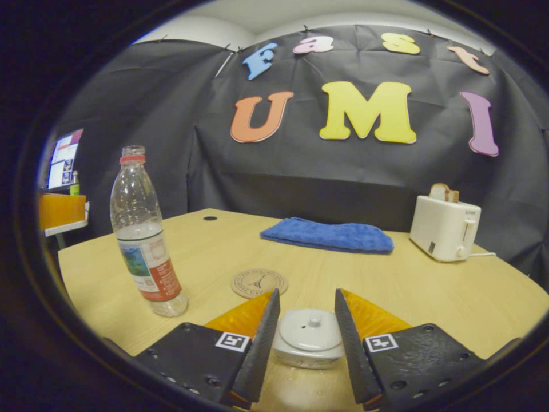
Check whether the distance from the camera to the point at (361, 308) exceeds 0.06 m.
yep

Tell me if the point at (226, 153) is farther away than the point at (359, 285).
yep

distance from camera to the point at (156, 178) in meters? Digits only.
0.891

